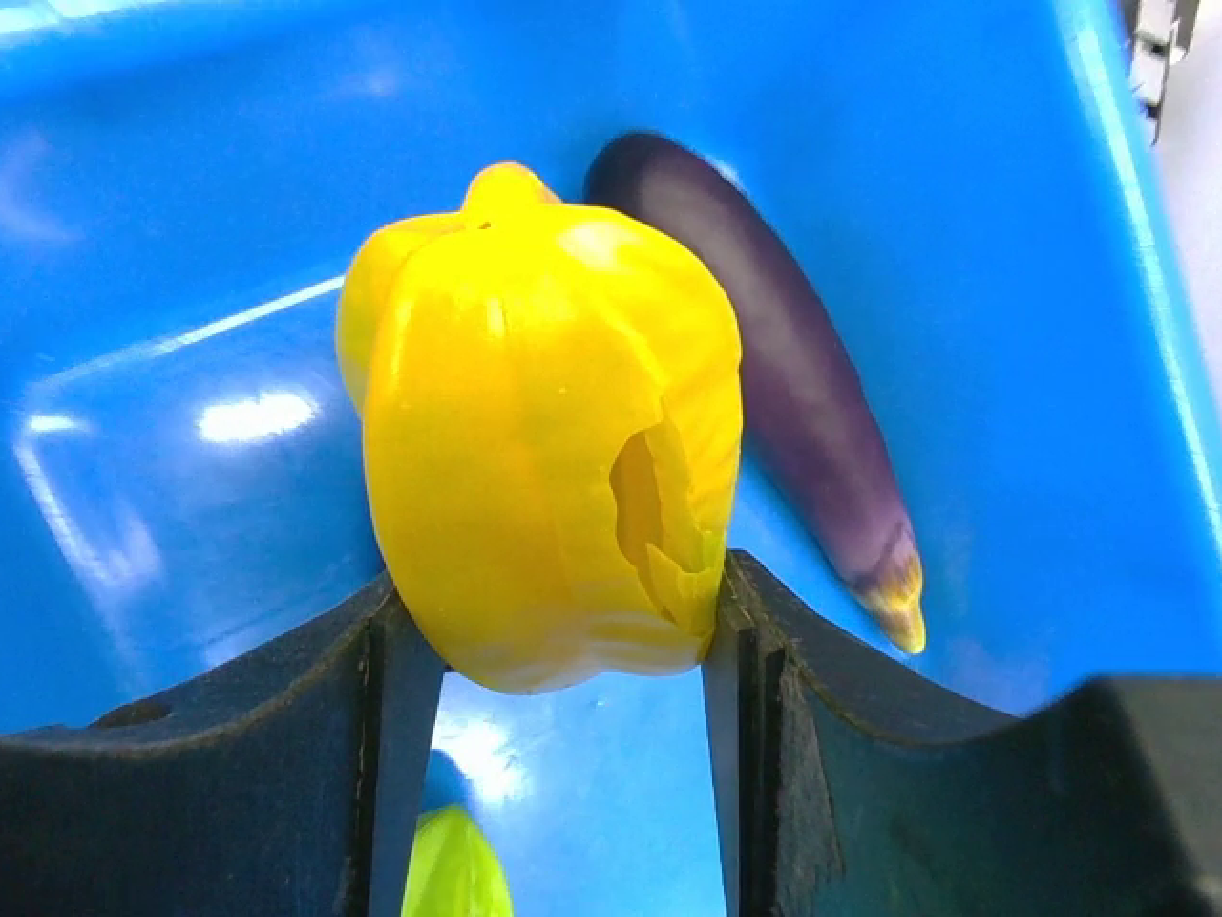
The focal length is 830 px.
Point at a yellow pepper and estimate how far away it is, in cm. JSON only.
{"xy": [547, 421], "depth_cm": 9.1}
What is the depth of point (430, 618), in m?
0.117
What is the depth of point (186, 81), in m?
0.145
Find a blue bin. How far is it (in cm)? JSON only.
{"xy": [98, 285], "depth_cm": 19.8}
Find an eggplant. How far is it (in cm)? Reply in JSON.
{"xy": [804, 384], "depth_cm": 25.2}
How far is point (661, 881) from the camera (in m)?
0.291
